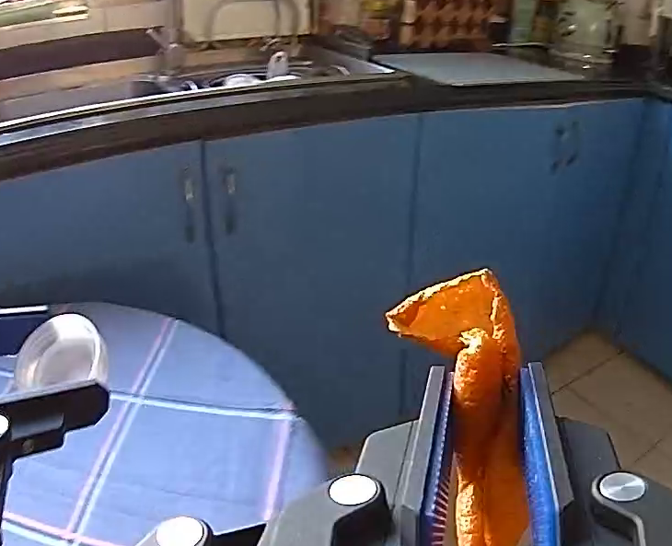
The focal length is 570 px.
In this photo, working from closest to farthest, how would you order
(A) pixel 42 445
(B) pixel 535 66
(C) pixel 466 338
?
(C) pixel 466 338 → (A) pixel 42 445 → (B) pixel 535 66

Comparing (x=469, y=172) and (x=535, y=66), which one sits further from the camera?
(x=535, y=66)

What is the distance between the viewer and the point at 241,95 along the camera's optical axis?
78.3cm

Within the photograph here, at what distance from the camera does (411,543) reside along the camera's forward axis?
71 millimetres

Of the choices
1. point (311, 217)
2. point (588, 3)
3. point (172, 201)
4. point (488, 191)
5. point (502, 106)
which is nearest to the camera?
point (172, 201)

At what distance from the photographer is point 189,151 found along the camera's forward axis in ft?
2.444

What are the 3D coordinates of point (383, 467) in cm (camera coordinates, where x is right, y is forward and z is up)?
(0.7, 9.1, -3.2)

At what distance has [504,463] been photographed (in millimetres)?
110

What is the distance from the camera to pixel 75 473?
436 mm

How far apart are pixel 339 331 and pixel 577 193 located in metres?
0.635

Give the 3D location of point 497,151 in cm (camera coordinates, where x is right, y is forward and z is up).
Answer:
(29.9, 101.4, 22.9)

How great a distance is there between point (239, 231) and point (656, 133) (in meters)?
1.026

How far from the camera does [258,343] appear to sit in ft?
3.135

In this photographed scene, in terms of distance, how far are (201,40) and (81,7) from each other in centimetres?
28.4

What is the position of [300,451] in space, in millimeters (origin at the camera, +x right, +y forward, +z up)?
(-35, 465, -150)

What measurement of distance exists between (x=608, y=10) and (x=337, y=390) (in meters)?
1.223

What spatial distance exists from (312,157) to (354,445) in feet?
2.183

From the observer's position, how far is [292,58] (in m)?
1.175

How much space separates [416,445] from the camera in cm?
9.3

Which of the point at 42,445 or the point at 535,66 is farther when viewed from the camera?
the point at 535,66

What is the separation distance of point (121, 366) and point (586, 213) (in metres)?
1.111

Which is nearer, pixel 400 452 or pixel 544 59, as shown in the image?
pixel 400 452

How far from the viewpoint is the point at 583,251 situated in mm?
1329
